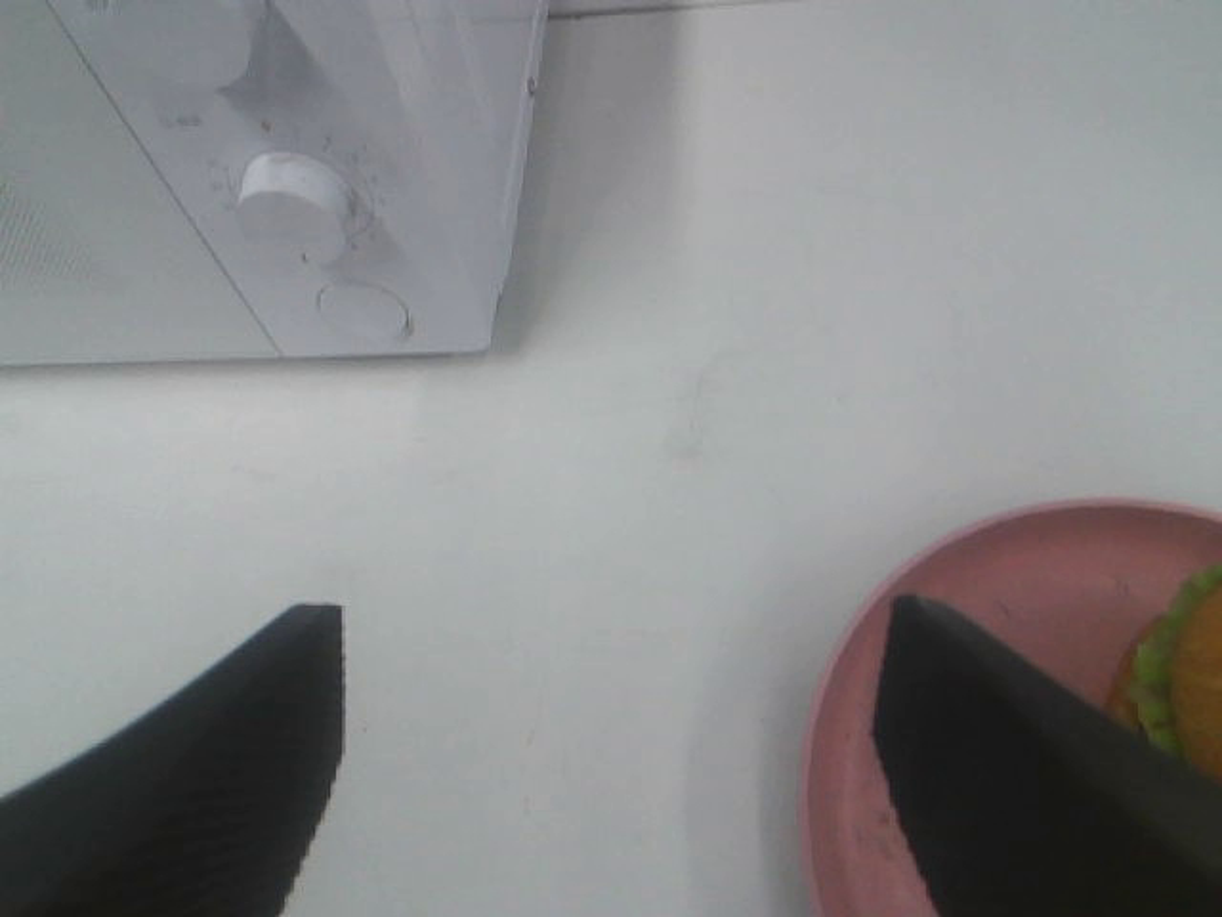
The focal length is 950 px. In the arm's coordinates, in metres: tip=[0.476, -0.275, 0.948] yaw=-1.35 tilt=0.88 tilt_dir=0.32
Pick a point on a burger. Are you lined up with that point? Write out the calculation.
Burger: at (1188, 673)
Spot straight below the gripper: (674, 845)
Error right in the image ≈ 0.134 m
Error up in the image ≈ 0.032 m
Image right, in the arm's axes = (cos(yaw), sin(yaw)) = (cos(-1.35), sin(-1.35)) = (0.219, -0.976)
Image up, in the arm's axes = (-sin(yaw), cos(yaw)) = (0.976, 0.219)
Move = error right × image right + error up × image up = 0.134 × (0.219, -0.976) + 0.032 × (0.976, 0.219) = (0.061, -0.124) m
New position = tip + move = (0.476, -0.275) + (0.061, -0.124) = (0.537, -0.399) m
Distance to move = √(0.061² + (-0.124)²) = 0.138 m
Lined up (within 0.02 m)? 0.138 ≥ 0.02, so no
